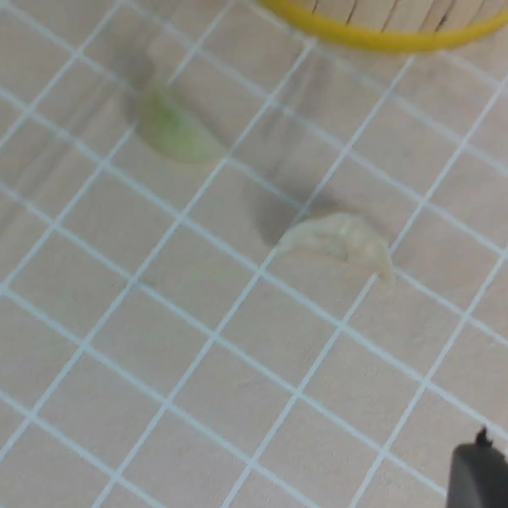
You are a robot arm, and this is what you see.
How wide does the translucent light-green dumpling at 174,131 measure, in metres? 0.028 metres
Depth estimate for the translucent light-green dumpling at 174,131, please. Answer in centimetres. 39.7 centimetres
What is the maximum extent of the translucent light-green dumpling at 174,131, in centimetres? 4.8 centimetres
